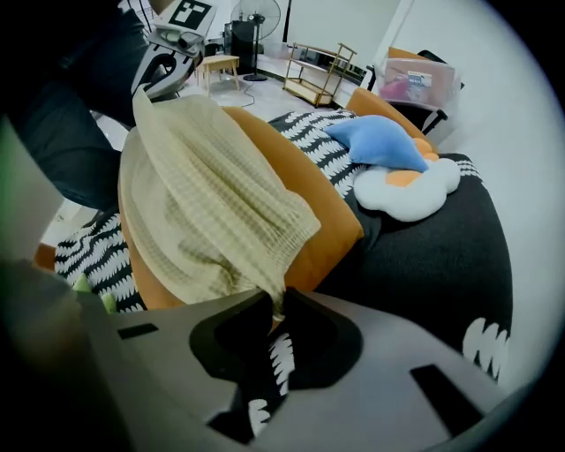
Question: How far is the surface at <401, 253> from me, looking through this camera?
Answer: approximately 18 cm

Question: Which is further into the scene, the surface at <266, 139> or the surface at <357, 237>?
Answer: the surface at <357, 237>

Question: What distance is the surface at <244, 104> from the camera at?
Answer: approximately 116 cm

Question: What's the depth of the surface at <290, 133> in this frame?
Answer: approximately 41 cm

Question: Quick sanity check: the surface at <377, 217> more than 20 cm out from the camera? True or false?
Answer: true

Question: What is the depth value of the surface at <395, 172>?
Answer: approximately 31 cm

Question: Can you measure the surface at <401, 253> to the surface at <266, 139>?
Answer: approximately 32 cm

